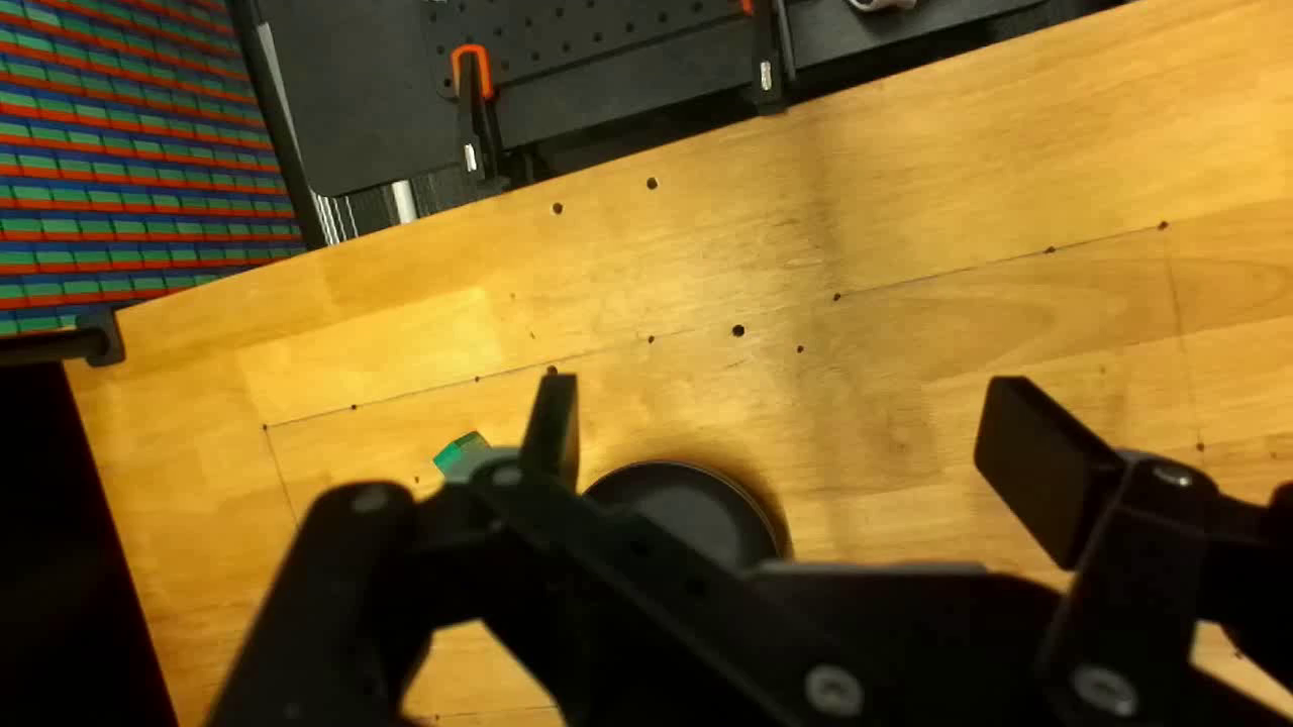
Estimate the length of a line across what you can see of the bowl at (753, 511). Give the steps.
Real size ≈ 14.3 cm
Opposite edges: (620, 468), (782, 547)
Size in the image = √((782 - 620)² + (547 - 468)²) = 180 px
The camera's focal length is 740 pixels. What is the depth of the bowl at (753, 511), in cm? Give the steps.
Depth = focal length · real size / size in the image = 740 · 14.3 / 180 = 58.8 cm
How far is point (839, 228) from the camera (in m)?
0.551
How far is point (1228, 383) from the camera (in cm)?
49.5
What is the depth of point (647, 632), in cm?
8.2
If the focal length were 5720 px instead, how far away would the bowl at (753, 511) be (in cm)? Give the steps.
Depth = focal length · real size / size in the image = 5720 · 14.3 / 180 = 454.4 cm
